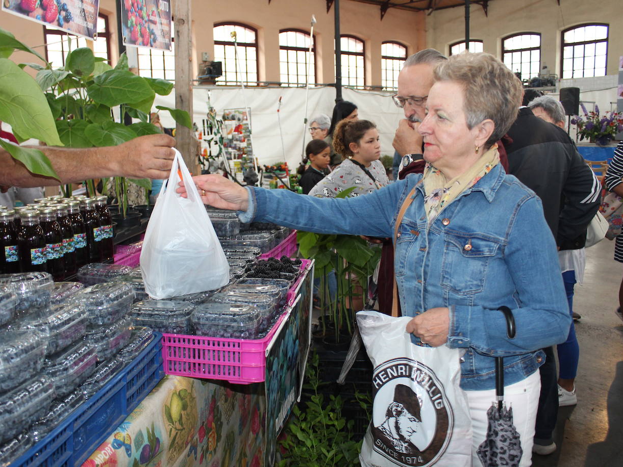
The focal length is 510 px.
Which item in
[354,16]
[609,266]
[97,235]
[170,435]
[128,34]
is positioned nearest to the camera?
[170,435]

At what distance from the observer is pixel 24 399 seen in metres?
0.89

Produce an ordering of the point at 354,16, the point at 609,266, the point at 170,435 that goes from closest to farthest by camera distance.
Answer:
the point at 170,435 < the point at 609,266 < the point at 354,16

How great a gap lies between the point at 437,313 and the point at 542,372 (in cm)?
114

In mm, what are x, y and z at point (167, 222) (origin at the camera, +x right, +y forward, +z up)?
(-425, 1499, 34)

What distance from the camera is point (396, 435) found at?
1.34 m

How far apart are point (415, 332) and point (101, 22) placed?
1155cm

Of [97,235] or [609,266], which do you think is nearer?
[97,235]

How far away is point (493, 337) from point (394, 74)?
54.4 feet

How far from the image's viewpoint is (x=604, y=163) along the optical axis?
8.15 metres

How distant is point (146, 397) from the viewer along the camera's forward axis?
1.24 meters

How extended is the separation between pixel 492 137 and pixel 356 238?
136 centimetres

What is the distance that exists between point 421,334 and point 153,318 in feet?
2.36

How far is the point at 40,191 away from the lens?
355 cm

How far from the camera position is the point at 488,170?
52.7 inches

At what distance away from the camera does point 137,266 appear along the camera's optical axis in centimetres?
190

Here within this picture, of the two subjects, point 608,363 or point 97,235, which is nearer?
point 97,235

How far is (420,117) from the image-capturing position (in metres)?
1.87

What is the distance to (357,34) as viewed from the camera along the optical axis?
611 inches

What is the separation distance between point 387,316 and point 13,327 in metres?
0.89

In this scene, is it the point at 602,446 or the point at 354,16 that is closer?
the point at 602,446

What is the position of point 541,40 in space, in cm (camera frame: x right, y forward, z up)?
(700, 1575, 589)

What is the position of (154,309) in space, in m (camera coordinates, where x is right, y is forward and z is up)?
(-0.44, 1.42, -0.21)
